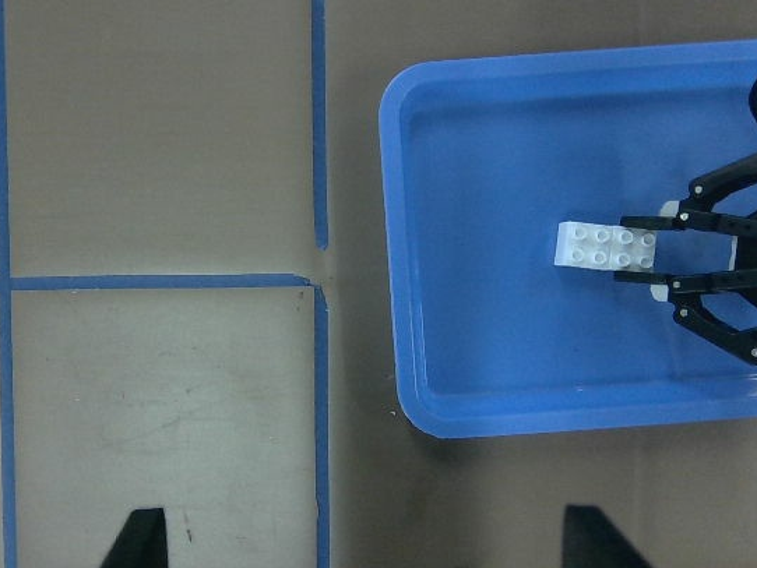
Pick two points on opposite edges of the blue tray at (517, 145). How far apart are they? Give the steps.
True span ≈ 25.8 cm
Edge pixels: (568, 54), (592, 427)
Span in pixels = √((592 − 568)² + (427 − 54)²) = 374 px
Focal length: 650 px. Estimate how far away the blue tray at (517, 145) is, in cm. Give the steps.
Depth = focal length × true span / span in pixels = 650 × 25.8 / 374 = 44.8 cm
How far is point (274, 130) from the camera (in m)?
0.468
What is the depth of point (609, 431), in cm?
49.3
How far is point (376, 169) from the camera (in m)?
0.471
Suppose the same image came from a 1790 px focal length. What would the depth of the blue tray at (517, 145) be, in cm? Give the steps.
Depth = focal length × true span / span in pixels = 1790 × 25.8 / 374 = 123.5 cm
